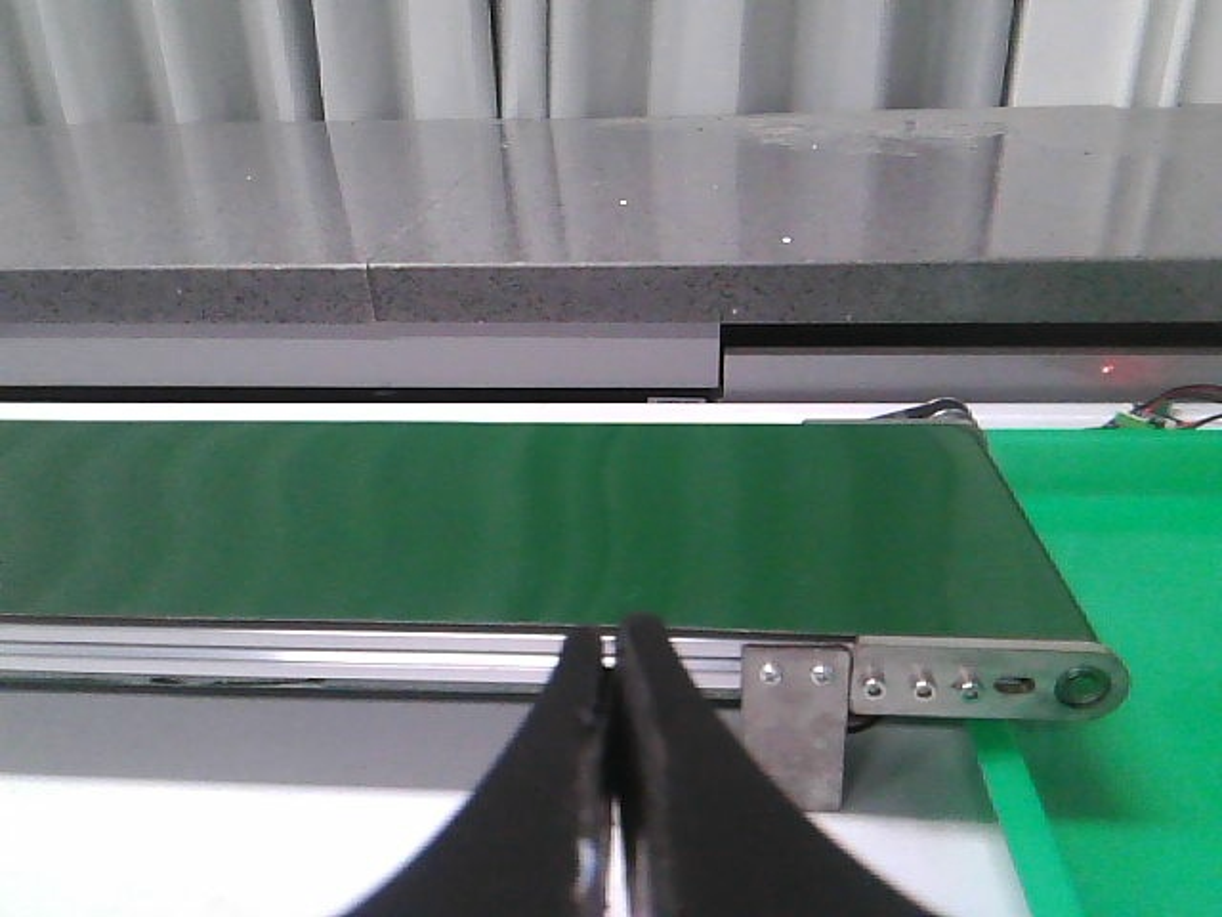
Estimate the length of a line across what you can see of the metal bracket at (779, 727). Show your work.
True size: about 3.3 cm
Edges: (743, 727), (846, 727)
Size in pixels = 846 - 743 = 103 px
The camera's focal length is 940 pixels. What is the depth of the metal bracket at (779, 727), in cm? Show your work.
Depth = focal length * true size / size in pixels = 940 * 3.3 / 103 = 30.1 cm
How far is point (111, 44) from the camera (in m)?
1.19
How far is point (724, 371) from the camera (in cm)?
61.6
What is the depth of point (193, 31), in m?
1.16
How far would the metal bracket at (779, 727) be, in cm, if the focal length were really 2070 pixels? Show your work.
Depth = focal length * true size / size in pixels = 2070 * 3.3 / 103 = 66.3 cm
